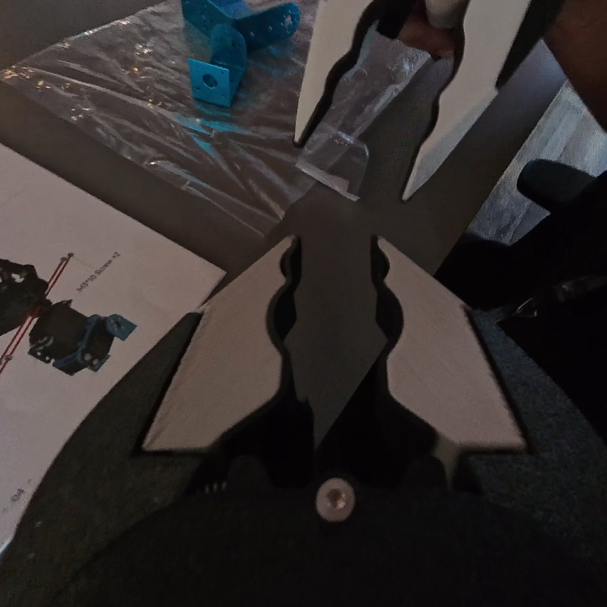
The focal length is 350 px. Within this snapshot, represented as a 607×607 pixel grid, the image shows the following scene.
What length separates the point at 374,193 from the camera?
0.213 metres

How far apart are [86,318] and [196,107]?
0.141 metres

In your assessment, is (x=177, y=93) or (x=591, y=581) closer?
(x=591, y=581)

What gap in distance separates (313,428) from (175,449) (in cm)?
9.7

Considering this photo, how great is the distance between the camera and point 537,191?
0.378m

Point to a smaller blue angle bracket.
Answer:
(216, 66)

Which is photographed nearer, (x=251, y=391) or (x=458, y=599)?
(x=458, y=599)

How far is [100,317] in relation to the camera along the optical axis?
0.161 meters

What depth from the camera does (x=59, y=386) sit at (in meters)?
0.149

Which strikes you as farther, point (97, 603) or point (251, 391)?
point (251, 391)

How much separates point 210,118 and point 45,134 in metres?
0.084

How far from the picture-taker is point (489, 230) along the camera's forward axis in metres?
1.186

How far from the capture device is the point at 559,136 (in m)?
1.556

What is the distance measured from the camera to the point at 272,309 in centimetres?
9.6

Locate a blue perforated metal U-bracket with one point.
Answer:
(230, 3)

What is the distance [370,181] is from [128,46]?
179 mm

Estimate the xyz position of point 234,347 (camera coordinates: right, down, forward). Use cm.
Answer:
(-1.5, 1.0, 8.6)

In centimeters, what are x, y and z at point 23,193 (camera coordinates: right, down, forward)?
(-13.0, -5.3, 17.7)

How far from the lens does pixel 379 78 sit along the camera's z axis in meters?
0.259
